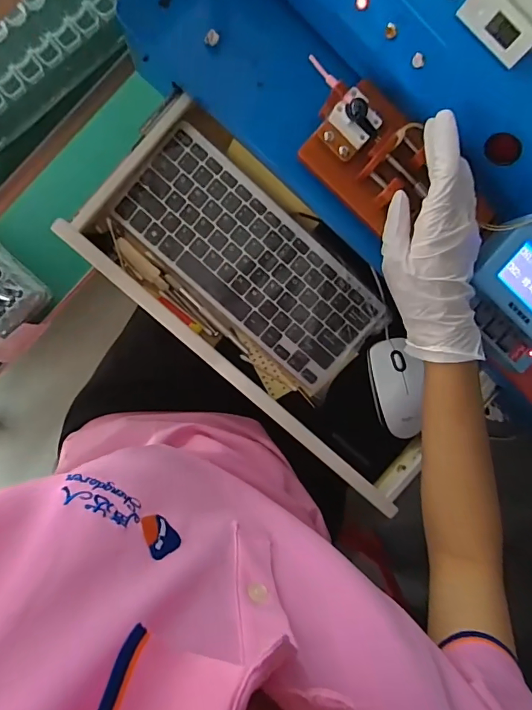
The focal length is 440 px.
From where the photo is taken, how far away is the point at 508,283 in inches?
14.61

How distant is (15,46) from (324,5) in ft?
0.988

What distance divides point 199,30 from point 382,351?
1.120 ft

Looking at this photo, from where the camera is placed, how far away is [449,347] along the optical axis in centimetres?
34.3

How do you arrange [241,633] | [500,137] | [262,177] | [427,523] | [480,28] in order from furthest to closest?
[262,177] > [427,523] > [500,137] > [480,28] > [241,633]

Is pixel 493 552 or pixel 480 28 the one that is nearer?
pixel 480 28

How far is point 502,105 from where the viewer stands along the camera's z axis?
337mm

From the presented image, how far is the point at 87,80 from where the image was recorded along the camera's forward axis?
45.5 cm

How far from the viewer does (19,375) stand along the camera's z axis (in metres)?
0.982

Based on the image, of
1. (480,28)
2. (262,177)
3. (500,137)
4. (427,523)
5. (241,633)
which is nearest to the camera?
(241,633)

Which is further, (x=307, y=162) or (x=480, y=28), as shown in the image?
(x=307, y=162)

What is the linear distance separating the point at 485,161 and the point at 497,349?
15.8 cm

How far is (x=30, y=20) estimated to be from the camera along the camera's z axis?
1.395ft

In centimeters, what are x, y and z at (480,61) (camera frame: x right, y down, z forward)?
(15.7, -21.4, 32.4)

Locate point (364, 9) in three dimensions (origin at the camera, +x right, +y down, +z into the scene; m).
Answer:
(0.074, -0.261, 0.336)

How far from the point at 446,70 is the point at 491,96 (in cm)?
3.9

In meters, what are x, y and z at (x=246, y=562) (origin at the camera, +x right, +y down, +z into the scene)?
(-0.012, 0.131, 0.281)

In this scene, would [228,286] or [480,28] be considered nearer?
[480,28]

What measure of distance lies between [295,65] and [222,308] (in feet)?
0.750

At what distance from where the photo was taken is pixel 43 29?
431 millimetres

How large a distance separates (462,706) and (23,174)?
1.899 feet

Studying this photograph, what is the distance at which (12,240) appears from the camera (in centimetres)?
80.2

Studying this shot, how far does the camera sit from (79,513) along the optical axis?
8.69 inches
